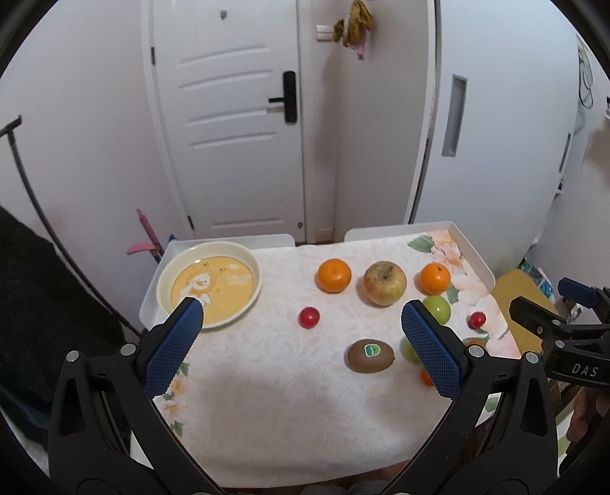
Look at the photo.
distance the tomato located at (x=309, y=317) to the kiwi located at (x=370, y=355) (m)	0.11
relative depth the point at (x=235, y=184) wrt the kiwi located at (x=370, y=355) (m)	1.03
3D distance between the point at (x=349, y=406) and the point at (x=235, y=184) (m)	1.26
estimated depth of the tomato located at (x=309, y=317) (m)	0.33
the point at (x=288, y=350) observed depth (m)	0.31
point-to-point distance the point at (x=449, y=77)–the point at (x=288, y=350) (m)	0.60
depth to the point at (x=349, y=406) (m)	0.24
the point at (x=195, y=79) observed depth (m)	0.89
